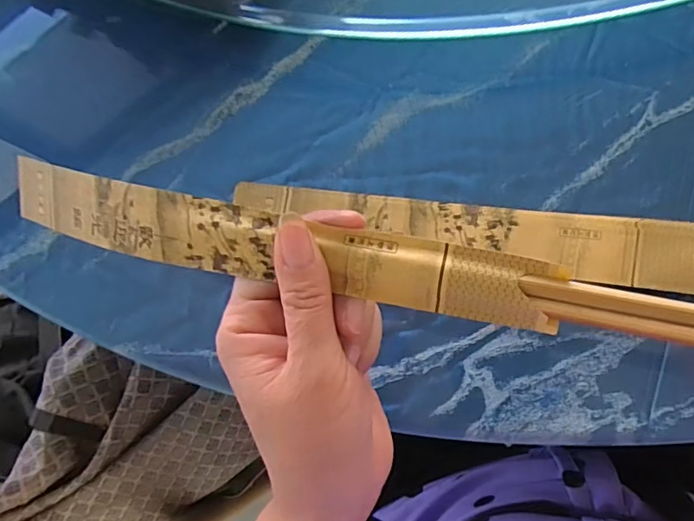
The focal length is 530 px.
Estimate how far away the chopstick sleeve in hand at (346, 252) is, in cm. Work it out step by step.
Endpoints: (19, 197), (534, 303)
True span ≈ 21.6 cm
Span in pixels = sqrt((534 - 19)^2 + (303 - 197)^2) = 526 px
Distance from the camera = focal length * true span / span in pixels = 530 * 21.6 / 526 = 21.8 cm
